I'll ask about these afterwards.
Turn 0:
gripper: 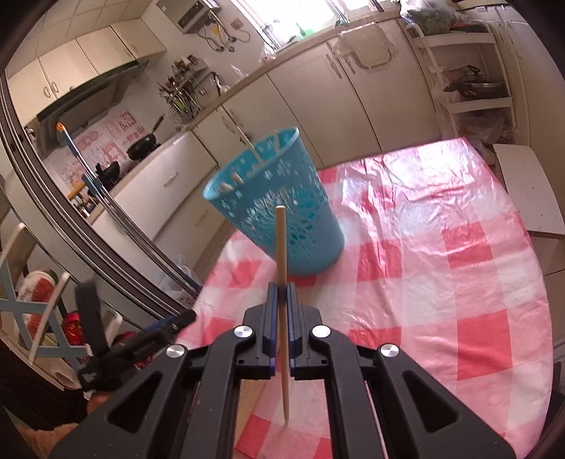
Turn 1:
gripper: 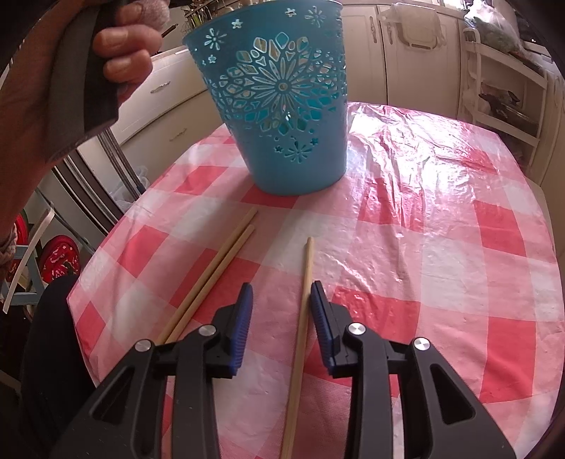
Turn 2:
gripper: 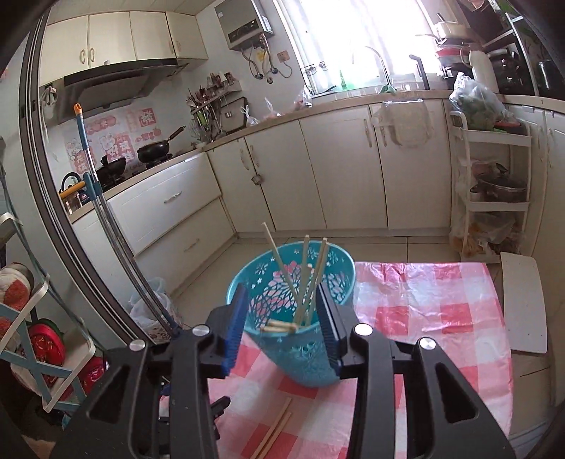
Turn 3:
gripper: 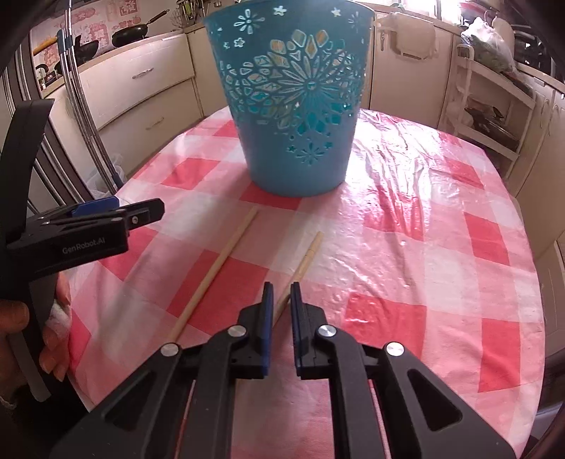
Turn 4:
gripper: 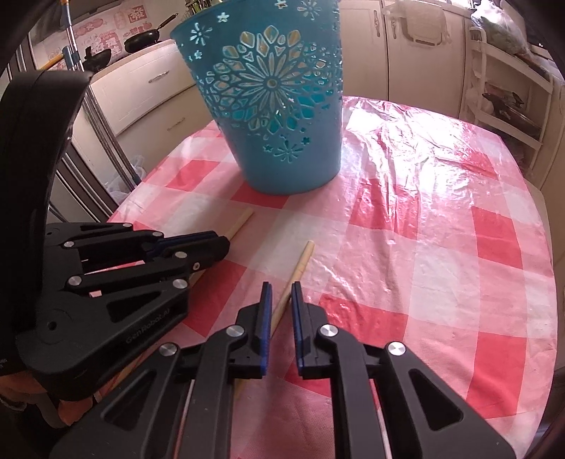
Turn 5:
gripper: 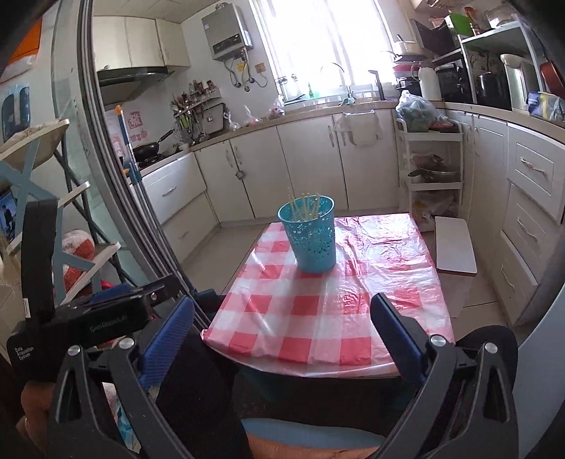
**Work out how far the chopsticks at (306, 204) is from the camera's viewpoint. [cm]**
~54.5 cm.

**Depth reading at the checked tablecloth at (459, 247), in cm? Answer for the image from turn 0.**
~17.6 cm.

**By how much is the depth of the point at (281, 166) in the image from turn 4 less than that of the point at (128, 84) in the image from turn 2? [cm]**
80.7 cm.

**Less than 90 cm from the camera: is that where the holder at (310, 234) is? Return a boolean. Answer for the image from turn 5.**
True

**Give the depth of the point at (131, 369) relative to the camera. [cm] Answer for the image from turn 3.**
~9.6 cm.

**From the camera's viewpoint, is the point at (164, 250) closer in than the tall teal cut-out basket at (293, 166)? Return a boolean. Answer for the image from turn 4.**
True

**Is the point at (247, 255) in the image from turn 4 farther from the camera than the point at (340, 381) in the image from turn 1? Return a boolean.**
True

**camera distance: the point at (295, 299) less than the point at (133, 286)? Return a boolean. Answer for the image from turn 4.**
False

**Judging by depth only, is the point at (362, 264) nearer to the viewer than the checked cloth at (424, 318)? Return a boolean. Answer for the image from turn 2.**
False

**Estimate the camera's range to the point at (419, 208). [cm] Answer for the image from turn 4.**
~14.8 cm.

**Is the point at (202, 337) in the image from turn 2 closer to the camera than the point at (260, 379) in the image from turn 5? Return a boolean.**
True

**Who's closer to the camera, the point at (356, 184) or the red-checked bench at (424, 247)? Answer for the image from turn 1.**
The red-checked bench at (424, 247).

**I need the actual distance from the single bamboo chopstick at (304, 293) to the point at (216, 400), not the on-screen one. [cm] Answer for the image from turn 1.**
~8.5 cm.

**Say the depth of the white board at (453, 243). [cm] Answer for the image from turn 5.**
~65.5 cm.

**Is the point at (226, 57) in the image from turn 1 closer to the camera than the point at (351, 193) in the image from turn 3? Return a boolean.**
True

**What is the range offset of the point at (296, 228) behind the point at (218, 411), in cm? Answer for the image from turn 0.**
~18.4 cm.

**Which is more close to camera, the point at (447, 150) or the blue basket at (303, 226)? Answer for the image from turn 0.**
The blue basket at (303, 226).

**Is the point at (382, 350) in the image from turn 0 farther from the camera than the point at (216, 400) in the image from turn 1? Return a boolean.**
False

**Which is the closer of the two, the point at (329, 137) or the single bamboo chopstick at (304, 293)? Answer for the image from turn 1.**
The single bamboo chopstick at (304, 293).

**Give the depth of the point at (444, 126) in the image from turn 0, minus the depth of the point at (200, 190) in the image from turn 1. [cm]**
43.4 cm.

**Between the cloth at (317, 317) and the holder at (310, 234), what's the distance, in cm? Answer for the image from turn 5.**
~17.2 cm.

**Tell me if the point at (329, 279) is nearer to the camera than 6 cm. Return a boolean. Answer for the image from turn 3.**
False

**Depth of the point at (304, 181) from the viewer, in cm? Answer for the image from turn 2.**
~119.0 cm.

